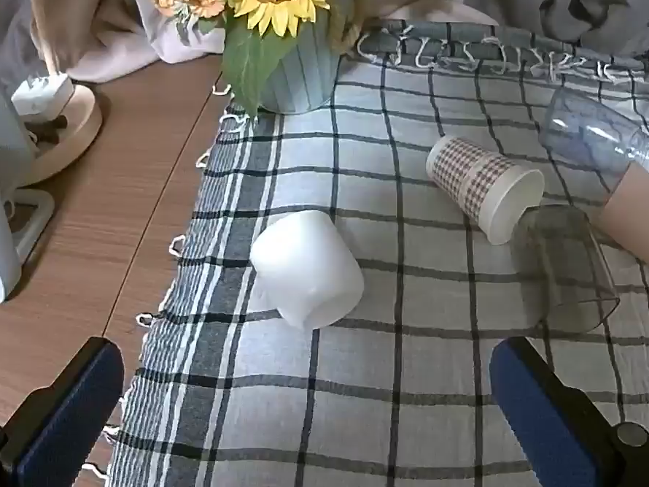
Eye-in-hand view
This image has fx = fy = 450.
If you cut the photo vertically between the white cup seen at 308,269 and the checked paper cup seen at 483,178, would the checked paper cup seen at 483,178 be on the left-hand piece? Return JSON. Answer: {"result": "no"}
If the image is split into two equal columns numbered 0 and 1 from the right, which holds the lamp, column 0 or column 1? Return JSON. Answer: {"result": "column 1"}
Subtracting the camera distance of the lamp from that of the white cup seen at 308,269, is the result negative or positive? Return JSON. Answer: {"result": "negative"}
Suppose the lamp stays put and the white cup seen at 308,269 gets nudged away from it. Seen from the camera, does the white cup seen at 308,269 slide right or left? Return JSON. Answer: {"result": "right"}
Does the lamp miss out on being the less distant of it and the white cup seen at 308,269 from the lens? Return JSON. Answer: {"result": "yes"}
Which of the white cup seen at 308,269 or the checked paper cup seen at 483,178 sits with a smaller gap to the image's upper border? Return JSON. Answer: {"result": "the checked paper cup"}
